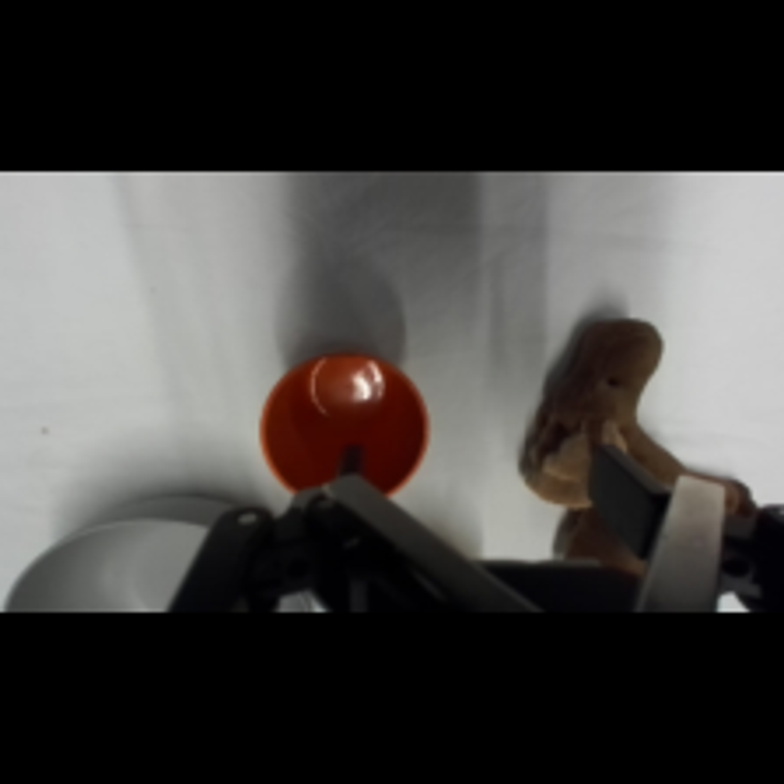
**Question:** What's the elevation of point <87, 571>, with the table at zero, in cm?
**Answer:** Its height is 2.0 cm.

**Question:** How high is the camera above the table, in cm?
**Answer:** The camera is at 26.8 cm.

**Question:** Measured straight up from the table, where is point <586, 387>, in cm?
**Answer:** Its height is 3.5 cm.

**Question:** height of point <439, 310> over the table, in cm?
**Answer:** It's 0.0 cm up.

